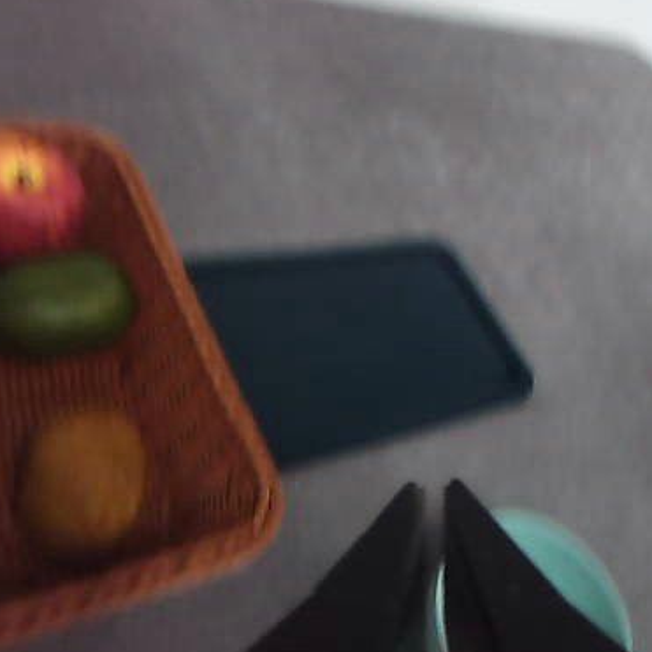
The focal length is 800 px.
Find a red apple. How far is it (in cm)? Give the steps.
Position in the image: (13, 190)
Endpoints: (14, 132), (14, 259)
Span in the image = 259 - 132 = 127 px
Real span: about 7.1 cm
Depth = focal length * real span / span in the image = 800 * 7.1 / 127 = 44.7 cm
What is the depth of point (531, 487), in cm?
55.6
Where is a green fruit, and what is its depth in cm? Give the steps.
Position in the image: (53, 304)
Endpoints: (37, 259), (57, 353)
Span in the image = sqrt((57 - 37)^2 + (353 - 259)^2) = 96 px
Real span: about 5.0 cm
Depth = focal length * real span / span in the image = 800 * 5.0 / 96 = 41.7 cm
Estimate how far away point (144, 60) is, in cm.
65.2
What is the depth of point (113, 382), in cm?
45.1
